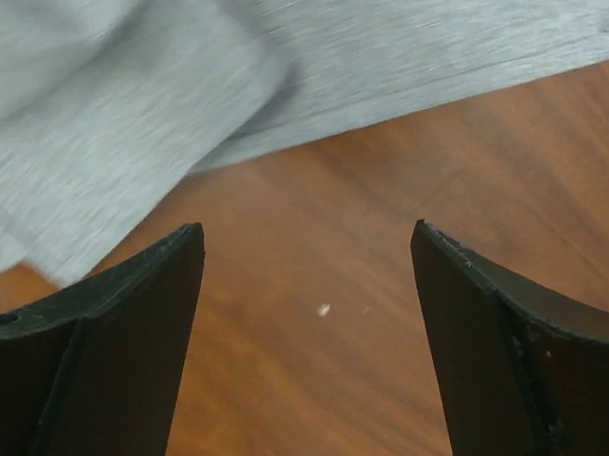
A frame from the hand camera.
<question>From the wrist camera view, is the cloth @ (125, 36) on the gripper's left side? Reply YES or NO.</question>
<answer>YES</answer>
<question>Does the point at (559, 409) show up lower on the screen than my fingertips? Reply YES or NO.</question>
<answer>YES</answer>
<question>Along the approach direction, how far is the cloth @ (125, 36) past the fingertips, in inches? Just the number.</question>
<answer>3.4</answer>
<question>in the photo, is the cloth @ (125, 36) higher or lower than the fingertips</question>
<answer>higher</answer>
